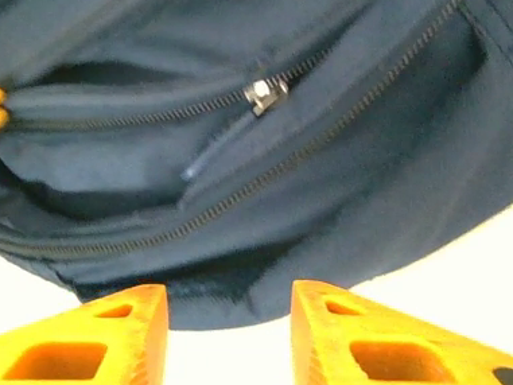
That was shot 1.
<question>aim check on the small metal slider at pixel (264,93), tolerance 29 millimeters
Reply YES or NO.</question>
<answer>YES.</answer>
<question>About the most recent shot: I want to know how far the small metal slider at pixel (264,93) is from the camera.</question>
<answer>151 millimeters.</answer>
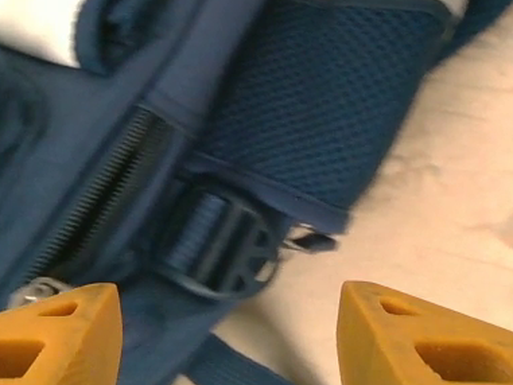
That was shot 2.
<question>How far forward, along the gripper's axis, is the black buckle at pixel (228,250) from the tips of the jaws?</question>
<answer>57 millimeters.</answer>
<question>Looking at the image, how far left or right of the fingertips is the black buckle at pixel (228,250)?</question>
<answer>Left by 1 millimeter.</answer>
